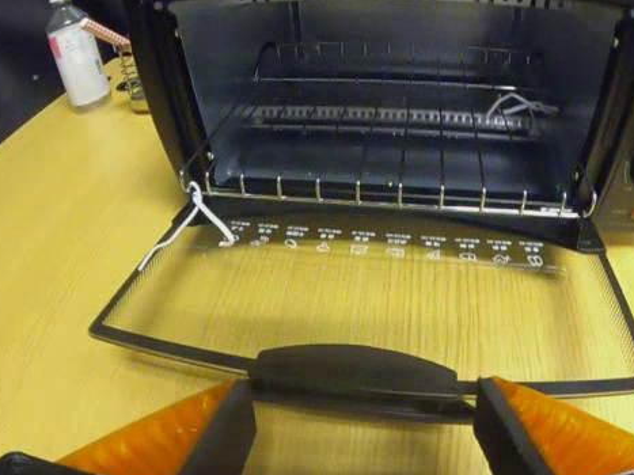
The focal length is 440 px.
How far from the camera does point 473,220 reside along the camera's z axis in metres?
0.25

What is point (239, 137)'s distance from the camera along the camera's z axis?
307 millimetres

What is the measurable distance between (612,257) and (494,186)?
102 mm

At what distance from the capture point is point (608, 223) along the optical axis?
23.7 cm

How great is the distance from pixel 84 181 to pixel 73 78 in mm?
190

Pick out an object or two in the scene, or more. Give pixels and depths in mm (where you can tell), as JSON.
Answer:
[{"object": "dropped door", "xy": [369, 303], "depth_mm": 254}, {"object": "toaster oven", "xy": [431, 99]}]

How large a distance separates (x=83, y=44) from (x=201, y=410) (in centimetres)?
50.4

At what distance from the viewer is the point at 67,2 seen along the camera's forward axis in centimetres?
39.6

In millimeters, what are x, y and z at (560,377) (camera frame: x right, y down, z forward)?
(126, 88, 200)

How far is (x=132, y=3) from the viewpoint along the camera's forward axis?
18.4 centimetres

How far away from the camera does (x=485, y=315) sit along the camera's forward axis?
0.777ft

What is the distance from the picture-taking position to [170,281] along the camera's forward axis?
0.28 metres

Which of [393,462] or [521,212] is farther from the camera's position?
[521,212]

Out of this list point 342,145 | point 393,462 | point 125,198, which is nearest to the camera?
point 393,462

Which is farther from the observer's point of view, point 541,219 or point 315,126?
point 315,126

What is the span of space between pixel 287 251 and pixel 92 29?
1.127 feet

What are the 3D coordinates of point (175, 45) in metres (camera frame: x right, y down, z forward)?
(-0.078, -0.114, 0.207)

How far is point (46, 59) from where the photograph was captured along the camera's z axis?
69.5 cm
